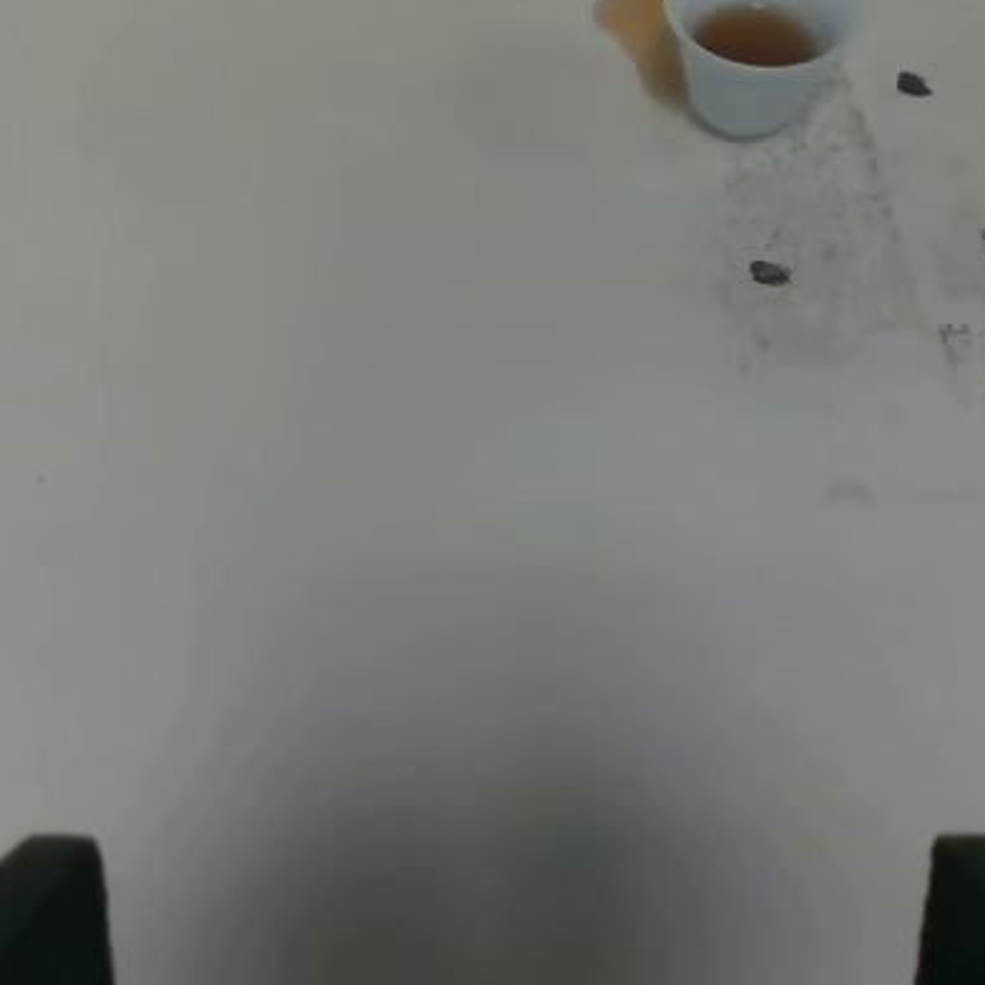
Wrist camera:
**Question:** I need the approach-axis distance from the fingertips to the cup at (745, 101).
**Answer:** 36.4 cm.

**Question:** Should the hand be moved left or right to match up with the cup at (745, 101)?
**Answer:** Right.

